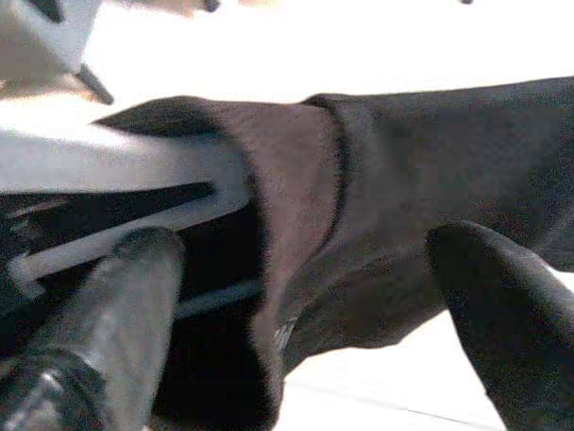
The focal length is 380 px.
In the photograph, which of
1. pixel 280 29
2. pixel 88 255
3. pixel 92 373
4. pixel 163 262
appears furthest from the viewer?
pixel 280 29

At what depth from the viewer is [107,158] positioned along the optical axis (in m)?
0.084

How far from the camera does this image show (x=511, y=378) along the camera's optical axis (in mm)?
68

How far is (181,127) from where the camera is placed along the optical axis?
0.303 ft

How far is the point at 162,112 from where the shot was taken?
9.0 cm

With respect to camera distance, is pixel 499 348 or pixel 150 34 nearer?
pixel 499 348

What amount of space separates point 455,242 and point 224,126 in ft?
0.199

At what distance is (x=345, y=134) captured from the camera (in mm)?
101

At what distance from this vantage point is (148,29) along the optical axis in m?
0.862

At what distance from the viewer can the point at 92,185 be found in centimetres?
8.8

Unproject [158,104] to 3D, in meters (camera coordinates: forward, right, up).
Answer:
(0.092, -0.031, 0.027)

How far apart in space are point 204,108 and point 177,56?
2.835ft

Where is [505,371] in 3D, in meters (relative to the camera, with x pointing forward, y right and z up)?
(0.070, 0.040, -0.029)

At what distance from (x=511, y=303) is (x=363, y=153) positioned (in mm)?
53

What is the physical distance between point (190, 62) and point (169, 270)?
84.9 cm

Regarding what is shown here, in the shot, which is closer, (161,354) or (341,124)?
(161,354)

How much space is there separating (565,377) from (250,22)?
2.932 ft

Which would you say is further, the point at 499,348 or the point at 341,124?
the point at 341,124

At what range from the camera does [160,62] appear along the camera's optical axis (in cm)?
85.5

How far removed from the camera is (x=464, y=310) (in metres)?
0.085

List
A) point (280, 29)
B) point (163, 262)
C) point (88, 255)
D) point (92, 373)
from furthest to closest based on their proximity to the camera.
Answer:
point (280, 29), point (88, 255), point (163, 262), point (92, 373)

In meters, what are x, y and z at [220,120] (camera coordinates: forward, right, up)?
(0.081, -0.014, 0.020)
